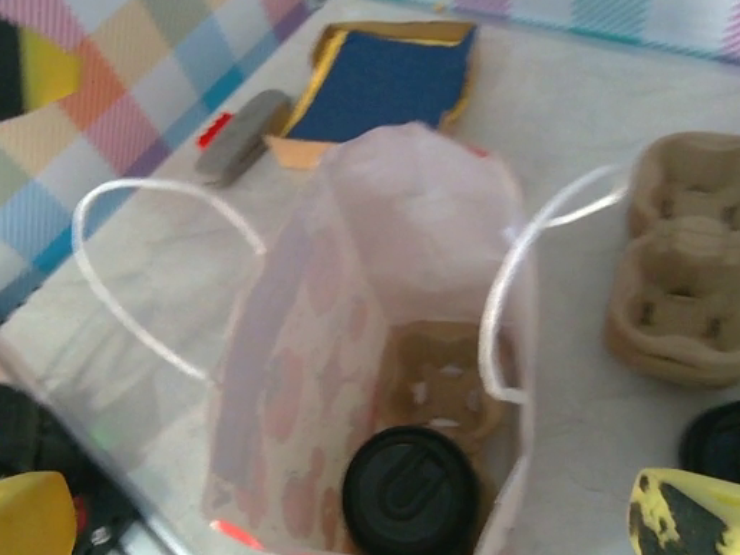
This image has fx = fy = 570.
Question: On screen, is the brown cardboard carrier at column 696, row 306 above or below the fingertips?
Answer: above

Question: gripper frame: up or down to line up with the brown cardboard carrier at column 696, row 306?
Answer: down

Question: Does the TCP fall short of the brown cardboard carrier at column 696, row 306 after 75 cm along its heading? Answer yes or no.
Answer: no

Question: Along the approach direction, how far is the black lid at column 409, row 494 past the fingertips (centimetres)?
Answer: 18.8 cm

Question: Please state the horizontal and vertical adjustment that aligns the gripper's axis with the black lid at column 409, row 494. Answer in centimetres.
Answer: right 4.0 cm, down 19.5 cm

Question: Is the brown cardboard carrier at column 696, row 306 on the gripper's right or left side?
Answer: right

